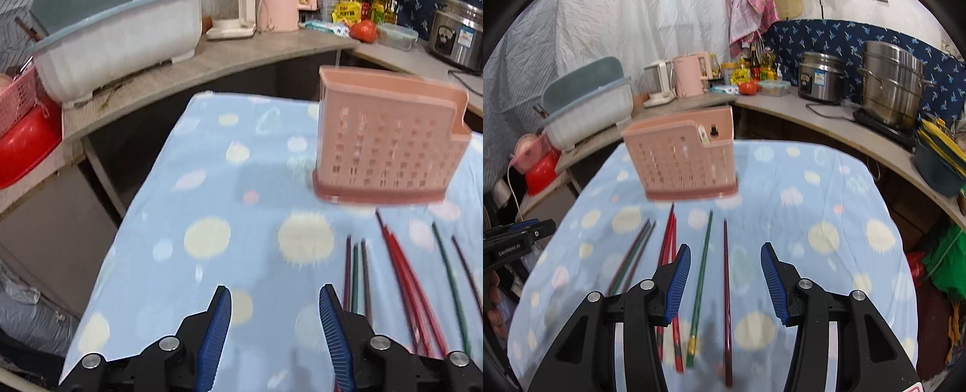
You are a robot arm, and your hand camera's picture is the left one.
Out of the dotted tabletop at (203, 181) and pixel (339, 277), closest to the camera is pixel (339, 277).
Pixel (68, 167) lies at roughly 49.5 centimetres from the camera.
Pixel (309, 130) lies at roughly 41.5 centimetres from the camera.
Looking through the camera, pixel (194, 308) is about 23.8 centimetres away.
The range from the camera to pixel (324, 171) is 29.9 centimetres.
